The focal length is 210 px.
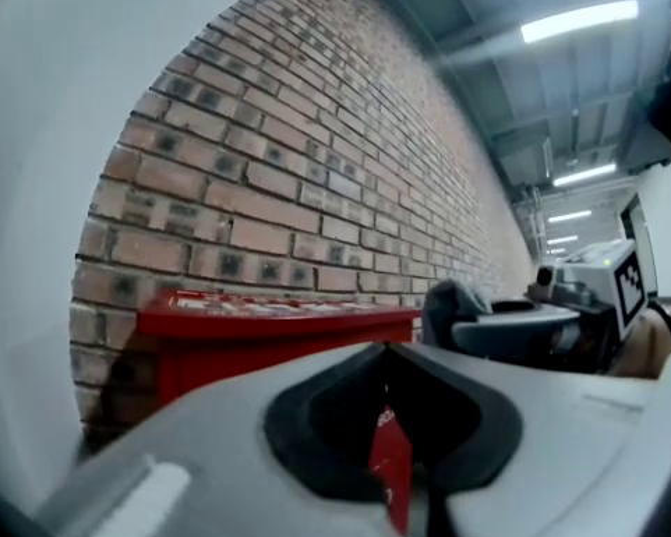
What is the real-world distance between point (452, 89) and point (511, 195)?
7.169ft

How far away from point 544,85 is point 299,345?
2.996 meters

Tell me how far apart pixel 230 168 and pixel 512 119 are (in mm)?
2979

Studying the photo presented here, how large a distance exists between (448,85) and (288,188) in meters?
2.064

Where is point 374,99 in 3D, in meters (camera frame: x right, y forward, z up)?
(0.122, 0.624, 0.625)

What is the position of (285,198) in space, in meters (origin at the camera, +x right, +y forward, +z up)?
(-0.108, 0.425, 0.143)

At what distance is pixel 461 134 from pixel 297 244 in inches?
67.67

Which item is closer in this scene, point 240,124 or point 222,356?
point 222,356

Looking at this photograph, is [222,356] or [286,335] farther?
[286,335]

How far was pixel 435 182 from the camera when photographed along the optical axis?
34.35 inches

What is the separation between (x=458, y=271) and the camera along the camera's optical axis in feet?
3.112

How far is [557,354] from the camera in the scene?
0.099 metres

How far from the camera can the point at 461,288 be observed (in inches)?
4.97

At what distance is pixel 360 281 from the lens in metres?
0.543

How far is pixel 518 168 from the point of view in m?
2.108

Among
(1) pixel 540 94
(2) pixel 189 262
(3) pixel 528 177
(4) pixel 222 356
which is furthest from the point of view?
(3) pixel 528 177

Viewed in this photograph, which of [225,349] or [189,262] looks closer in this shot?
[225,349]

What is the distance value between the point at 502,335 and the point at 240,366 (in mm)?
207

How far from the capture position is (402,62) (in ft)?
2.646

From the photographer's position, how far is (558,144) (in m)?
1.538

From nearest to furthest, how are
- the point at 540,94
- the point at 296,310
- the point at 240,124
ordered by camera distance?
the point at 296,310
the point at 240,124
the point at 540,94

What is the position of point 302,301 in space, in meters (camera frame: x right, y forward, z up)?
(-0.059, 0.374, -0.059)

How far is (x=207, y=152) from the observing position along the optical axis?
328mm
